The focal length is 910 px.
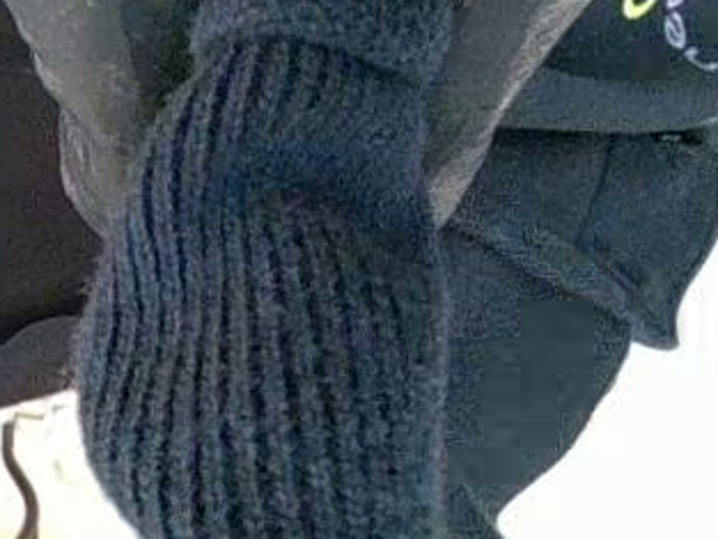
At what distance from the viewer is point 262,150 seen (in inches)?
2.25

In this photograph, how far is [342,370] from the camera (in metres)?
0.057

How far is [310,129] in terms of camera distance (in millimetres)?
58

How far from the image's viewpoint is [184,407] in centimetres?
5.7

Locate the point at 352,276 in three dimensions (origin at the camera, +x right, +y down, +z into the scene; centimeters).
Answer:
(-0.1, 0.0, 5.8)

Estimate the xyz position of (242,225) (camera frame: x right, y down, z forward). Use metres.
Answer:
(-0.008, -0.003, 0.057)

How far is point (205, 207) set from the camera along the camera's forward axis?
5.7 centimetres

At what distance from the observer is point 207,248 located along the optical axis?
57 mm

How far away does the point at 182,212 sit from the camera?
0.057 meters

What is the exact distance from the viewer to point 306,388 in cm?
5.6

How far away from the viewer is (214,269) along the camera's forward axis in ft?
0.188
